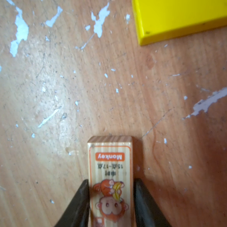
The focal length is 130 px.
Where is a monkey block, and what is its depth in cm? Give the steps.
Location: (110, 160)
Endpoints: (89, 184), (133, 183)
Apparent size = √((133 − 89)² + (184 − 183)²) = 44 px
True size ≈ 2.8 cm
Distance from the camera = focal length × true size ÷ apparent size = 130 × 2.8 ÷ 44 = 8.3 cm
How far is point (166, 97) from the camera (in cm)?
9.2
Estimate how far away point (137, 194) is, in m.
0.083
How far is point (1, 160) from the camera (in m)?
0.109
